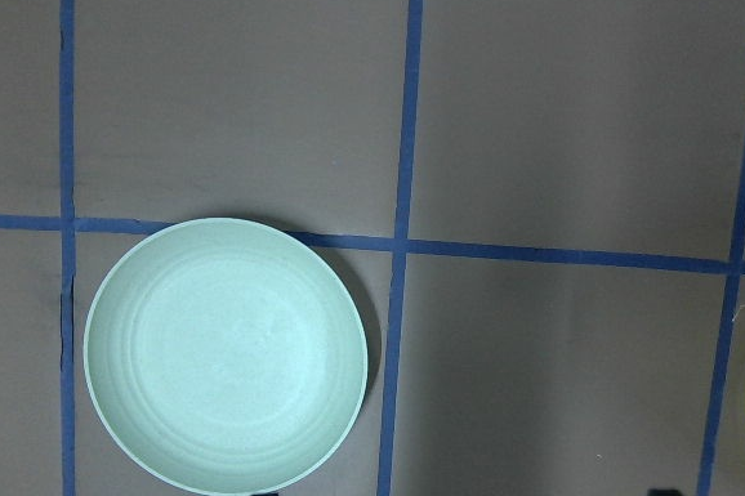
**Question:** I'd like to know the width of the plate. Answer in inches. A rough figure will do.
**Answer:** I'd estimate 8 in.

**Question:** Report the depth value at the plate. Answer in inches. A rough figure will do.
**Answer:** Estimated at 17 in.

